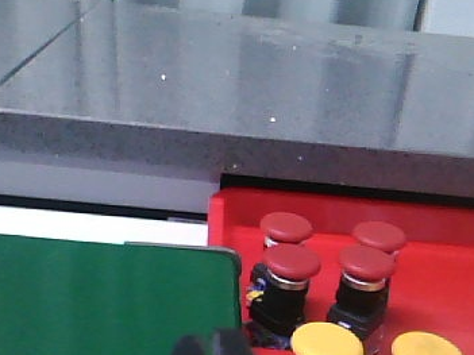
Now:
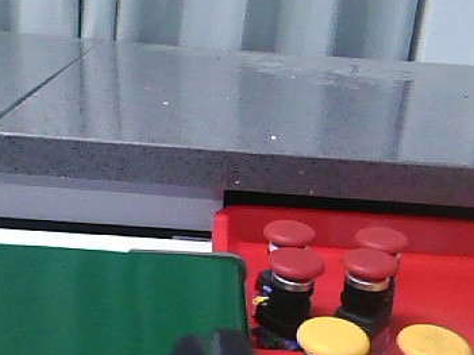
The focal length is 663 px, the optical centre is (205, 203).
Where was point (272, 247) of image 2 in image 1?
[268, 241]
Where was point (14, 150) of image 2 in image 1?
[7, 127]
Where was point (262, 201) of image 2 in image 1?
[260, 184]
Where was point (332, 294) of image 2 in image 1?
[327, 287]
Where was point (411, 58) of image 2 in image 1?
[416, 27]
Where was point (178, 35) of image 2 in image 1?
out of view
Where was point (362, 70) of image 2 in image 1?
[365, 41]
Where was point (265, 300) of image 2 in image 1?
[260, 295]
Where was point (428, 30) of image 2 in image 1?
out of view
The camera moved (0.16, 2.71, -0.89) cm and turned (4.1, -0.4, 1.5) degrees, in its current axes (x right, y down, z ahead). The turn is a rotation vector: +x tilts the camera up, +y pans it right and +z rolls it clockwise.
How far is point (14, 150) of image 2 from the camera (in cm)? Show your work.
In image 1: (7, 127)
Lens distortion: small
With the camera's turn undone = (7, 127) rotated by (-4.1, 0.4, -1.5) degrees = (12, 180)
Disparity in y = 180 - 150 = 30 px
Pixels from centre = 180 - 203 = -23 px
Depth = (focal length * move down - pixels from centre * move ahead) / disparity = (663 * 2.71 - (-23) * (-0.89)) / 30 = (1796.73 - 20.47) / 30 = 1776.26 / 30 = 59.2 cm
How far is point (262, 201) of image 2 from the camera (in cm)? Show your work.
In image 1: (260, 184)
Lens distortion: small
With the camera's turn undone = (260, 184) rotated by (-4.1, 0.4, -1.5) degrees = (265, 230)
Disparity in y = 230 - 201 = 29 px
Pixels from centre = 230 - 203 = 27 px
Depth = (focal length * move down - pixels from centre * move ahead) / disparity = (663 * 2.71 - 27 * (-0.89)) / 29 = (1796.73 - (-24.03)) / 29 = 1820.76 / 29 = 62.8 cm
